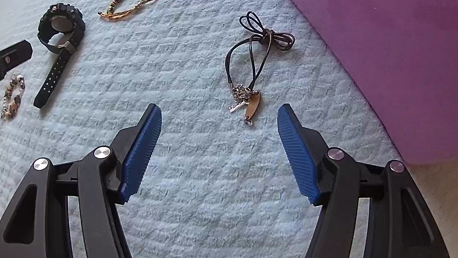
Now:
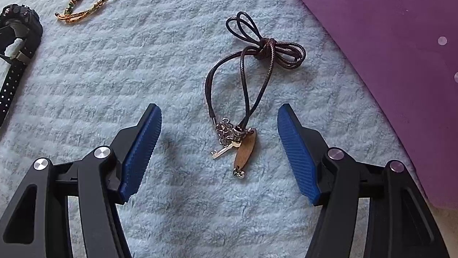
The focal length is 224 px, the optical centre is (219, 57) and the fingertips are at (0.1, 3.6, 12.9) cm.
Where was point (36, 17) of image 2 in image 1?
[80, 15]
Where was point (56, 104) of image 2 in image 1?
[105, 81]
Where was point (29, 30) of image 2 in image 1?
[76, 24]
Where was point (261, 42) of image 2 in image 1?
[263, 32]
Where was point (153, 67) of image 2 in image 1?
[186, 51]
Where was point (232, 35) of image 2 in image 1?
[243, 28]
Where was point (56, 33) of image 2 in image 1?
[100, 27]
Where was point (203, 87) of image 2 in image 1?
[223, 63]
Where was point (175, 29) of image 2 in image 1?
[202, 24]
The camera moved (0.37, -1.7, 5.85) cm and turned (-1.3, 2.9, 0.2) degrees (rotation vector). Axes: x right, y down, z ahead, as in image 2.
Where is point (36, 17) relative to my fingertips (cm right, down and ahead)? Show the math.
Same point in image 1: (80, 15)
Lens distortion: too large to triangulate
Depth by eye ≈ 17.6 cm
Right of the camera ≈ -19.5 cm
Down from the camera ≈ -4.3 cm
From the fingertips = (right, down, depth) − fingertips = (-19.5, -4.3, 17.6) − (0.1, 3.6, 12.9) = (-19.6, -7.9, 4.7) cm
Would closing now pinch that exact spot? no
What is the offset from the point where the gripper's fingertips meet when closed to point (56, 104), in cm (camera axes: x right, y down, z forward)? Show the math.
Same point in image 1: (105, 81)
Lens distortion: too large to triangulate
Depth by eye ≈ 13.8 cm
Right of the camera ≈ -12.8 cm
Down from the camera ≈ 3.6 cm
From the fingertips = (right, down, depth) − fingertips = (-12.8, 3.6, 13.8) − (0.1, 3.6, 12.9) = (-12.9, 0.0, 0.9) cm
Would closing now pinch that exact spot? no
